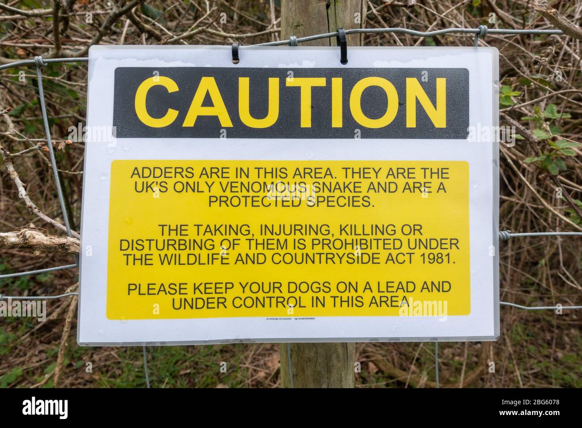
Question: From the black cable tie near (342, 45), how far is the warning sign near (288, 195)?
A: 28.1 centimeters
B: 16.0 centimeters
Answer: B

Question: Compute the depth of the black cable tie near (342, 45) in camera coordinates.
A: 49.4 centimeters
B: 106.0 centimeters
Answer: A

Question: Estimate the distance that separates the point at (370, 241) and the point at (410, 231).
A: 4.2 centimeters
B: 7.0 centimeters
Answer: A

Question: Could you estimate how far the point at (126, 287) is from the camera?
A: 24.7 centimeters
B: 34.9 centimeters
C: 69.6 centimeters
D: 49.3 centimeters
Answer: D

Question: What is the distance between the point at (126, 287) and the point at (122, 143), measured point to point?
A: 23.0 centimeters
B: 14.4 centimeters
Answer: B

